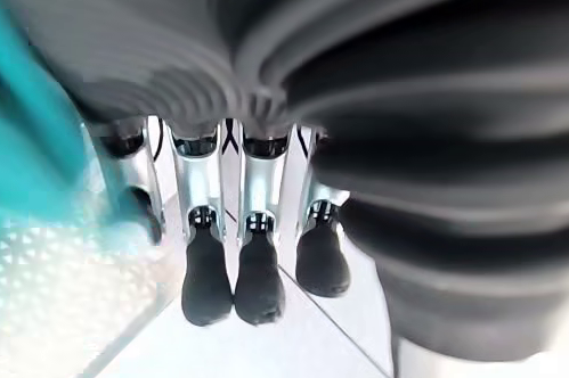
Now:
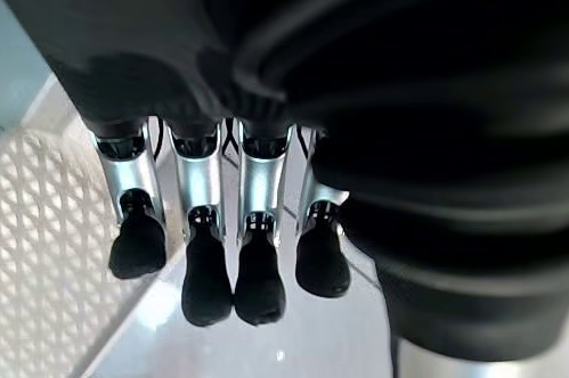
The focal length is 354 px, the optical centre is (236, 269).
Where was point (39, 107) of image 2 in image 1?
hidden
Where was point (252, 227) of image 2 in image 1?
on the gripper
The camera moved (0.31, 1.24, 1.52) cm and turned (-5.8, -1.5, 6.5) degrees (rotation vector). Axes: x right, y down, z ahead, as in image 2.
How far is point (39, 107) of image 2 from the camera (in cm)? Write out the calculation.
In image 1: hidden, so can't triangulate
Depth ≈ 26.3 cm
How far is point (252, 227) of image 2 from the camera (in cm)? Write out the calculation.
In image 1: it moves with the camera, so can't triangulate
Depth ≈ 14.2 cm
